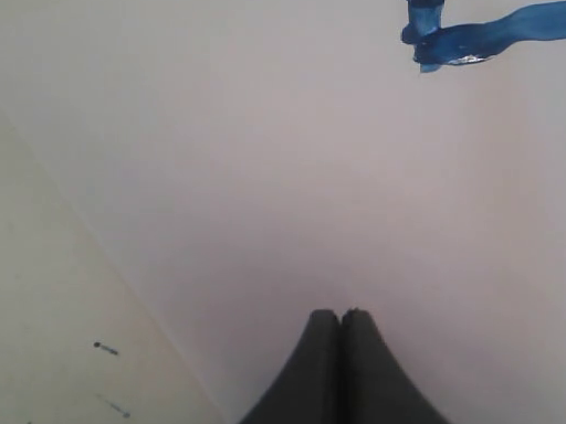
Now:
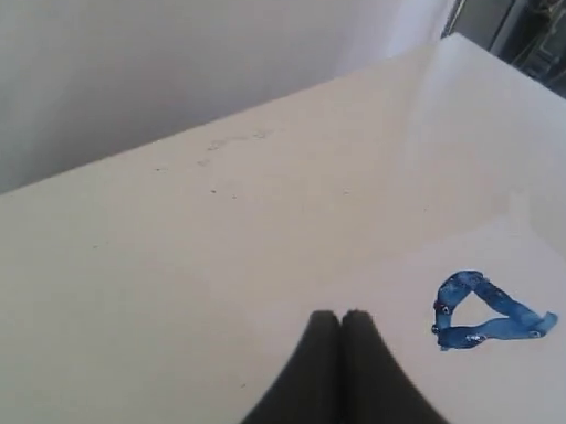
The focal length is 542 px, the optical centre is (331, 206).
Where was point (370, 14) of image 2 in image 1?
out of view
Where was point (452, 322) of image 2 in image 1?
[443, 21]
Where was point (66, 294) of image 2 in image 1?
out of view
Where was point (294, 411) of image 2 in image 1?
on the gripper
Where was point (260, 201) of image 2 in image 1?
out of view
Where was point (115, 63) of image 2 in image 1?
out of view
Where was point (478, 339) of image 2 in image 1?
[494, 45]
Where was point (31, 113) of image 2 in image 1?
out of view
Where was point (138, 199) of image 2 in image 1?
out of view
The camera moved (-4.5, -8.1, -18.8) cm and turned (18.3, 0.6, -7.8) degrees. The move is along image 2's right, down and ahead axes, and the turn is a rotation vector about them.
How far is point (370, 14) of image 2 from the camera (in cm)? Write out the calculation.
Match in image 1: out of view, so can't triangulate
Estimated depth ≈ 71.0 cm
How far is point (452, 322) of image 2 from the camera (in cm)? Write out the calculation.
Match in image 1: (443, 21)
Lens distortion: small
With the camera's turn undone = (443, 21) rotated by (-18.3, -0.6, 7.8) degrees = (443, 216)
Disparity in y = 216 - 322 = -106 px
Pixels from centre = 216 - 206 = 10 px
Depth = (focal length * move down - pixels from centre * move ahead) / disparity = (542 * (-8.1) - 10 * (-18.8)) / (-106) = (-4390.2 - (-188)) / (-106) = -4202.2 / (-106) = 39.6 cm
